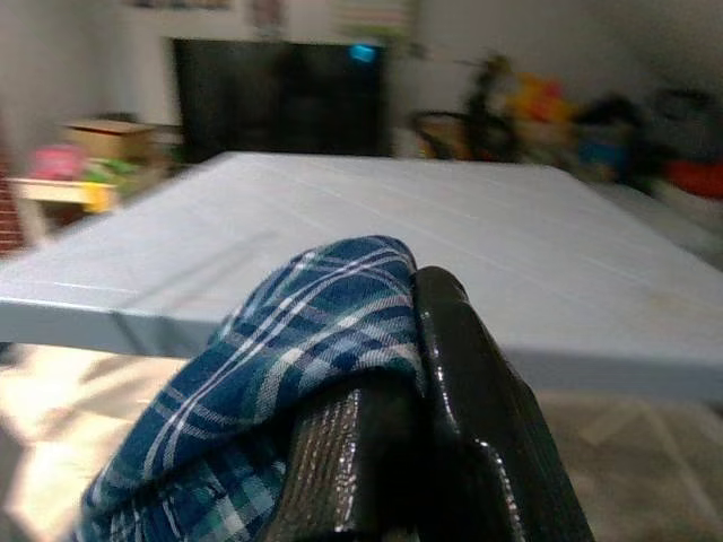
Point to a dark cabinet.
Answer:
(272, 95)

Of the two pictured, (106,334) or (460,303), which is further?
(106,334)

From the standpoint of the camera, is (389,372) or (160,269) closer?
(389,372)

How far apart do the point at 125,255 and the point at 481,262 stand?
378mm

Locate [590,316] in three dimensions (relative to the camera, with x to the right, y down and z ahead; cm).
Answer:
(20.7, 4.3, 40.9)

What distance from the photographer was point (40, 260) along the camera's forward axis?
0.450m

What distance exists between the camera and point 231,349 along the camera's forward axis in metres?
0.075

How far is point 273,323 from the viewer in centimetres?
7.4

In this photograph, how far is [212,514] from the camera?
71 mm

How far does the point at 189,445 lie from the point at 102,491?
0.071 feet

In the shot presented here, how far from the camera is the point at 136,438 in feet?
0.249

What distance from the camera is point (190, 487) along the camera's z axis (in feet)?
0.238

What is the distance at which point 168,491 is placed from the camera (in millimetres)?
74

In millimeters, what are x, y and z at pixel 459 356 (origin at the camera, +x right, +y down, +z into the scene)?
(14, 12, 64)

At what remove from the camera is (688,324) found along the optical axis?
0.408 metres

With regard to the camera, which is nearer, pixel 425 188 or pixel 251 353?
pixel 251 353

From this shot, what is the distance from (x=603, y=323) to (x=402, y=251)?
367 mm
